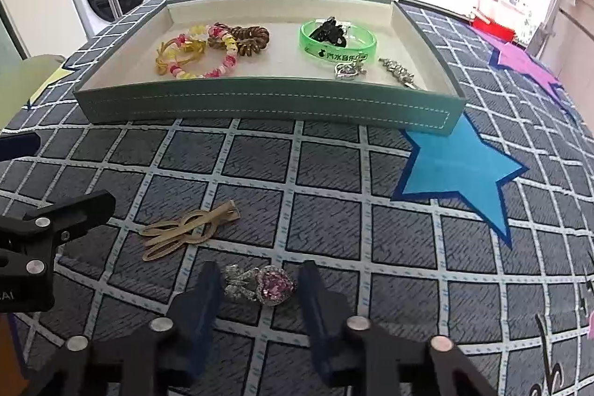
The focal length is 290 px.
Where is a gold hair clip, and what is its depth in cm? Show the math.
Pixel: (188, 234)
Edges: (144, 245), (239, 214)
Span in the image = √((239 − 144)² + (245 − 214)²) = 100 px
Actual span ≈ 5.4 cm
Depth = focal length × actual span / span in the image = 290 × 5.4 / 100 = 15.7 cm
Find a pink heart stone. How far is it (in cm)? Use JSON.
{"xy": [264, 287], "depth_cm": 12.1}
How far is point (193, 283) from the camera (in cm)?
13.0
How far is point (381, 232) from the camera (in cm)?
13.7
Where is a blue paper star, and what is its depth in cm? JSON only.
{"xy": [456, 169], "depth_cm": 15.5}
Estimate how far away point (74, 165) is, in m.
0.185
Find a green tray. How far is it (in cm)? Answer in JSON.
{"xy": [270, 103], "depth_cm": 17.6}
